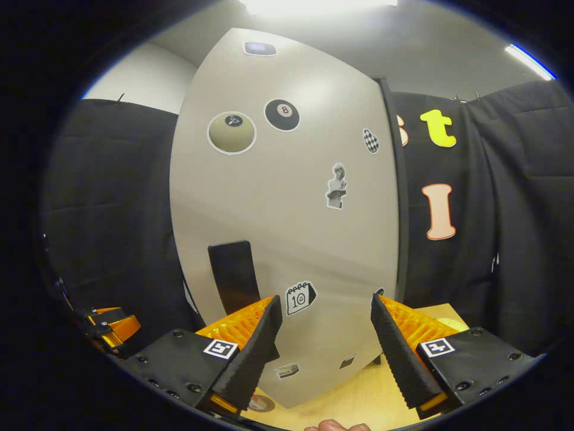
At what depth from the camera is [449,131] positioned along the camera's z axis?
26.79 inches

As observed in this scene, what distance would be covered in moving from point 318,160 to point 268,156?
0.067 m

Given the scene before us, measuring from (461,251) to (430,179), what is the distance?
44.5 centimetres

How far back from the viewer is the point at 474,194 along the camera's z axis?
1.999ft

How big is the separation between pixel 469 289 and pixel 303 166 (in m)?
1.067

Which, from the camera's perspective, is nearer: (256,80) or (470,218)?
(256,80)

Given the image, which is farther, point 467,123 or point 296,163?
point 467,123

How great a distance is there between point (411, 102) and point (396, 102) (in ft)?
0.330

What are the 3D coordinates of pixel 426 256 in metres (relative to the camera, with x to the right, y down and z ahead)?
(0.634, 0.218, 0.698)

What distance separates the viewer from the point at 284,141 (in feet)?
0.623

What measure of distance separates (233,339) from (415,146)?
41.09 inches

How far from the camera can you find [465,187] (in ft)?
2.115

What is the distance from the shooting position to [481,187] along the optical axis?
1.900ft

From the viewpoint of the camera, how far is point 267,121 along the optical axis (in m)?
0.177

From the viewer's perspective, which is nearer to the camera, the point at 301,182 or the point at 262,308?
the point at 262,308

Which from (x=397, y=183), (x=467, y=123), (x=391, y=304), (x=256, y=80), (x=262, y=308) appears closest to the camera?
(x=391, y=304)

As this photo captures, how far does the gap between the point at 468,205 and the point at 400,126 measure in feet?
1.951

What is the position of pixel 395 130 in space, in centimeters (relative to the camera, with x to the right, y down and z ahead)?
(21.0, -20.2, 30.8)

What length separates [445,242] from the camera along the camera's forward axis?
672mm

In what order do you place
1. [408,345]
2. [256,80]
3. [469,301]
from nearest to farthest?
[408,345]
[256,80]
[469,301]

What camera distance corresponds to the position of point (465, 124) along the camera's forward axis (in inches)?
24.81

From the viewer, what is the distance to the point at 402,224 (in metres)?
0.325

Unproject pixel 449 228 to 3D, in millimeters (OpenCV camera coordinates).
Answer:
(766, 70, 668)
